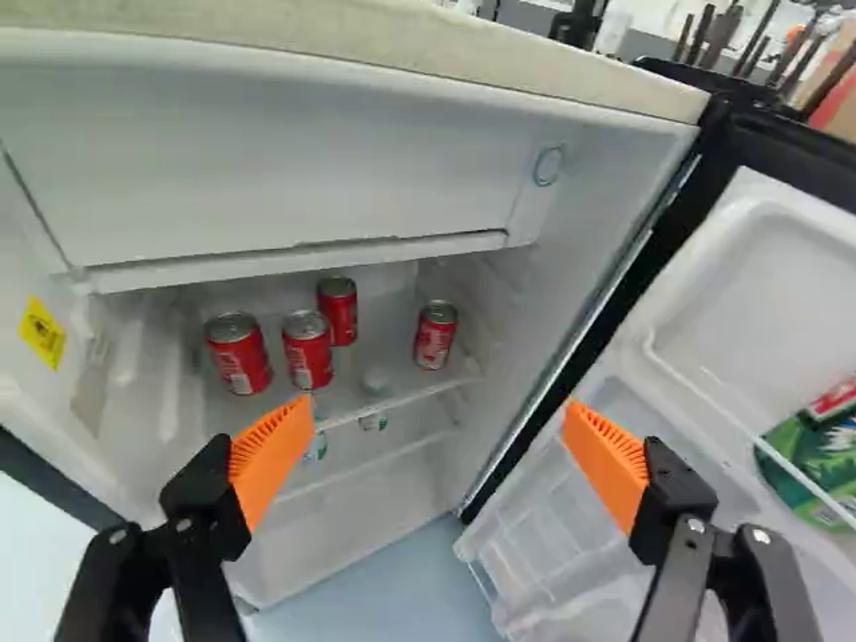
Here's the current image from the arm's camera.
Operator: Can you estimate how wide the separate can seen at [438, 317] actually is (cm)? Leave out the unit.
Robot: 5.0
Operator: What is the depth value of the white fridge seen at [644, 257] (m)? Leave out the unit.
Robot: 0.283
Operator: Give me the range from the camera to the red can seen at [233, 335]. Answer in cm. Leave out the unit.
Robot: 36.5
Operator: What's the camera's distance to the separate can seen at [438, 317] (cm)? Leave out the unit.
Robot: 45.0
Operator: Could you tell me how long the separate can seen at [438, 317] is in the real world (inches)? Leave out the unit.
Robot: 4.3
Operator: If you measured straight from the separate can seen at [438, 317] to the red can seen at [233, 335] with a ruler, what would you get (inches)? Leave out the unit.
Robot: 9.9
